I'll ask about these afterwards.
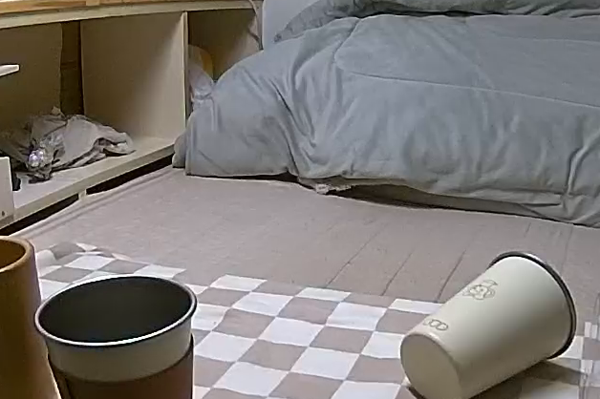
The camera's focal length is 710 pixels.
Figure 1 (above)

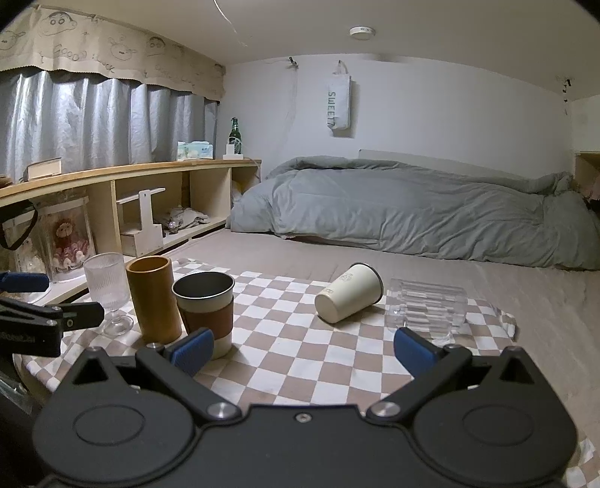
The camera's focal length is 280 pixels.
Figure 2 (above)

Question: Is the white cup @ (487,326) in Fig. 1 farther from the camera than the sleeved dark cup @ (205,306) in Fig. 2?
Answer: yes

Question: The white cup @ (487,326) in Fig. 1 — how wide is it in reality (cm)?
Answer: 6.7

